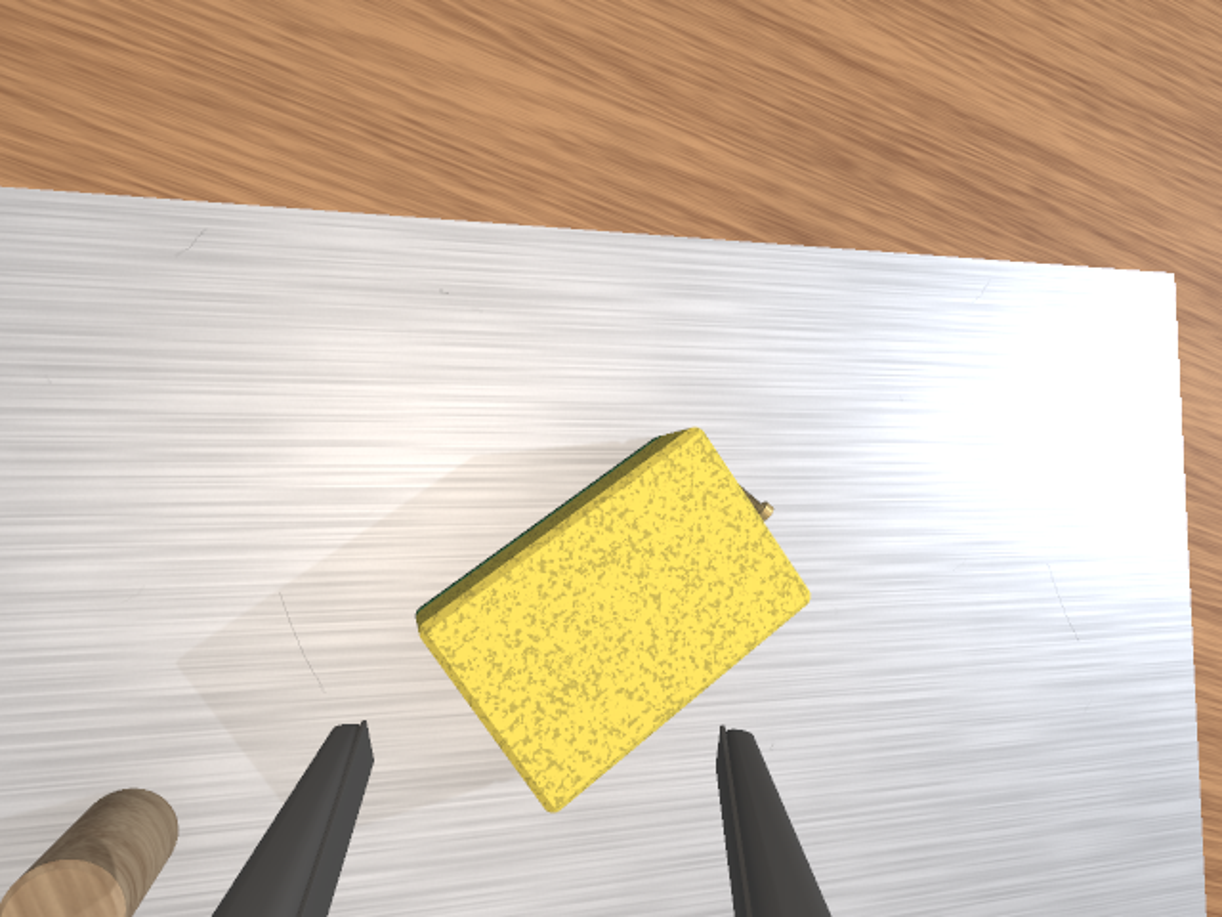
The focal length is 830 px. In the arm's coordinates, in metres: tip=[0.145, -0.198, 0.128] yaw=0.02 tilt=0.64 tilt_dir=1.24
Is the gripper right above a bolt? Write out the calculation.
Bolt: at (762, 507)
Where the gripper would land if lowered vertically: (503, 680)
Offset right in the picture: about 0.080 m
Offset up in the picture: about 0.042 m
Picture right, in the arm's axes = (cos(yaw), sin(yaw)) = (cos(0.02), sin(0.02)) = (1.000, 0.020)
Picture up, in the arm's axes = (-sin(yaw), cos(yaw)) = (-0.020, 1.000)
Move = offset right * picture right + offset up * picture up = 0.080 * (1.000, 0.020) + 0.042 * (-0.020, 1.000) = (0.079, 0.044) m
Target = tip + move = (0.145, -0.198) + (0.079, 0.044) = (0.224, -0.154) m
Distance to move = sqrt(0.079^2 + 0.044^2) = 0.090 m
Lined up (within 0.02 m)? 0.090 >= 0.02, so no
